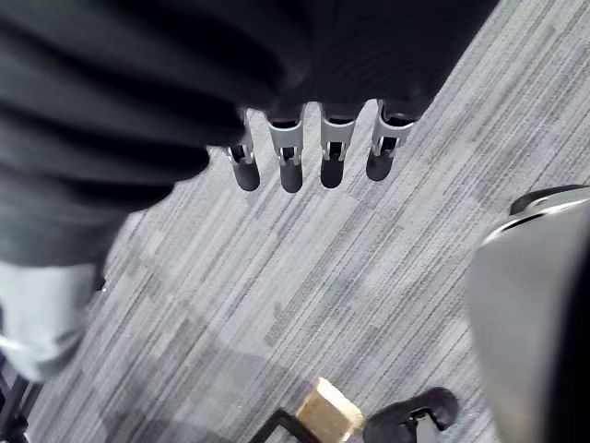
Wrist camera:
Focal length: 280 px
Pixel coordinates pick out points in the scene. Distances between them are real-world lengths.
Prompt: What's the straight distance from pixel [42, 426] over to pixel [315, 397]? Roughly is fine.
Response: 101 cm

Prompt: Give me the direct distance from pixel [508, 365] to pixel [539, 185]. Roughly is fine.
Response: 47 cm

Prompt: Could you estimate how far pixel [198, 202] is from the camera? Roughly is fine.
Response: 77 cm

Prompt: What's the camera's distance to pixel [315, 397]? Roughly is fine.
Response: 61 cm

